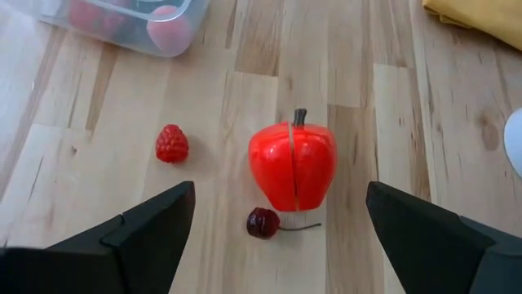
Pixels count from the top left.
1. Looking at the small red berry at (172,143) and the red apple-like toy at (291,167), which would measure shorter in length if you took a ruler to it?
The small red berry
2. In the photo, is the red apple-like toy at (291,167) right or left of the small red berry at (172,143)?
Right
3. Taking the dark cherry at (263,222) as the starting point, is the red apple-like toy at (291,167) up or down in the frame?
Up
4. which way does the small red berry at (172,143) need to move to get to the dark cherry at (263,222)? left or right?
Right
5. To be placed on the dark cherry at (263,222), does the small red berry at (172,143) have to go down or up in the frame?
Down
